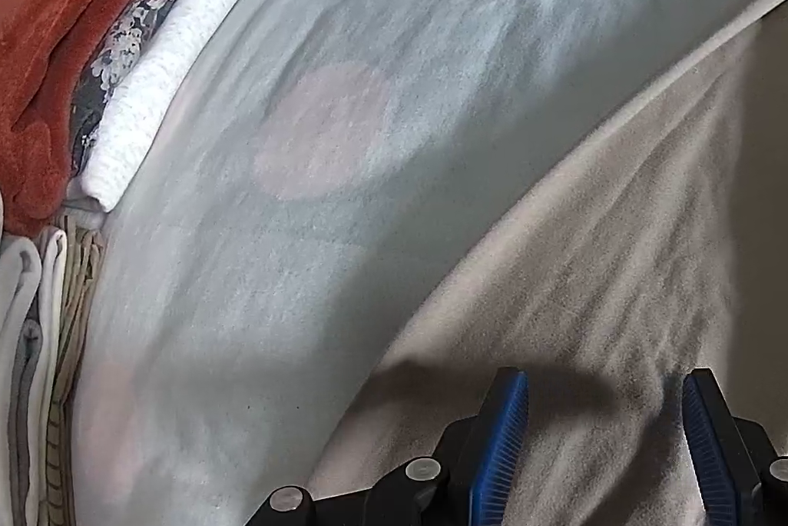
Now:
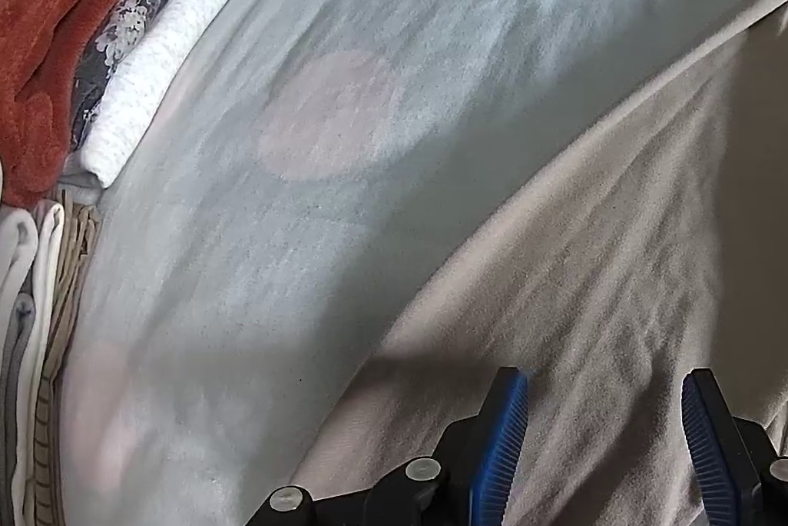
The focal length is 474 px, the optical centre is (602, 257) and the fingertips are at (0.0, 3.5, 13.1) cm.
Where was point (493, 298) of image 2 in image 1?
[492, 321]
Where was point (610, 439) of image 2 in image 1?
[619, 470]
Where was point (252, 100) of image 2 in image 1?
[249, 116]
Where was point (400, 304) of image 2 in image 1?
[397, 325]
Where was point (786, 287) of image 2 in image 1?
out of view
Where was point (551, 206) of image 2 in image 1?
[553, 220]
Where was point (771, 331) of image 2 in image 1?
out of view
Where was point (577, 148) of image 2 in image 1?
[580, 155]
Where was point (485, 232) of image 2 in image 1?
[483, 249]
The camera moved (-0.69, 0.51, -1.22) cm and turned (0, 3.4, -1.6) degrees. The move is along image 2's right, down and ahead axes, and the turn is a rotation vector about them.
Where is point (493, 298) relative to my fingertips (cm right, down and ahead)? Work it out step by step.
Match in image 1: (492, 321)
Lens distortion: small
Corrected for the turn = (492, 321) rotated by (0, -3.4, 1.6) degrees = (460, 318)
Parallax in x = 460 - 493 = -33 px
Pixels from centre = 460 - 602 = -142 px
Depth = (focal length · move right - pixels from centre · move ahead) / parallax = (474 · (-0.69) - (-142) · (-1.22)) / (-33) = (-327.06 - 173.24) / (-33) = -500.3 / (-33) = 15.2 cm
Right of the camera = (x - centre x) · depth / focal length = (493 - 602) · 15.2 / 474 = -3.5 cm
Down from the camera = (y - centre y) · depth / focal length = (298 - 257) · 15.2 / 474 = 1.3 cm
From the fingertips = (right, down, depth) - fingertips = (-3.5, 1.3, 15.2) - (0.0, 3.5, 13.1) = (-3.5, -2.2, 2.1) cm
Would closing now pinch that exact spot? no
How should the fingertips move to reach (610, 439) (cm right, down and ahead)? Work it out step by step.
Match in image 1: (619, 470)
Lens distortion: too large to triangulate
Depth ≈ 14.1 cm
Right of the camera ≈ 0.3 cm
Down from the camera ≈ 5.7 cm
From the fingertips = (right, down, depth) - fingertips = (0.3, 5.7, 14.1) - (0.0, 3.5, 13.1) = (0.3, 2.2, 1.0) cm
Would closing now pinch that exact spot? no
